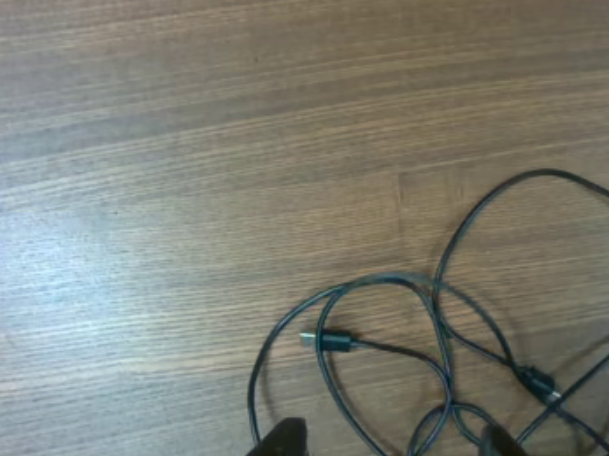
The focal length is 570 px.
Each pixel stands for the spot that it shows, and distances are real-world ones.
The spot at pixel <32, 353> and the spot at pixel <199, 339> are 8.7 centimetres apart.
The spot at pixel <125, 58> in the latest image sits 34.3 centimetres from the camera.
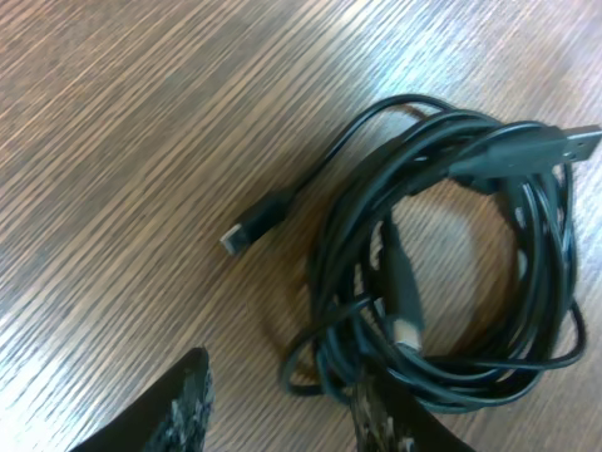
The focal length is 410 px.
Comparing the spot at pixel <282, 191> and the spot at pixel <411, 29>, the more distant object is the spot at pixel <411, 29>.
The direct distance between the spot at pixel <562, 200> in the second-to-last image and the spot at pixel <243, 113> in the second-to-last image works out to 19.5 centimetres.
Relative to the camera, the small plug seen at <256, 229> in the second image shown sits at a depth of 13.2 centimetres.
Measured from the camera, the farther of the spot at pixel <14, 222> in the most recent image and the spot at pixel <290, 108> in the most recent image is the spot at pixel <290, 108> in the most recent image.
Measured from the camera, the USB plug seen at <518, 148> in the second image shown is 12.7 centimetres away.
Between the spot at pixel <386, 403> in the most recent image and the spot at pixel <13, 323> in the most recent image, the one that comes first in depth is the spot at pixel <386, 403> in the most recent image.
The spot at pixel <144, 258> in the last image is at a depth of 12.4 centimetres.
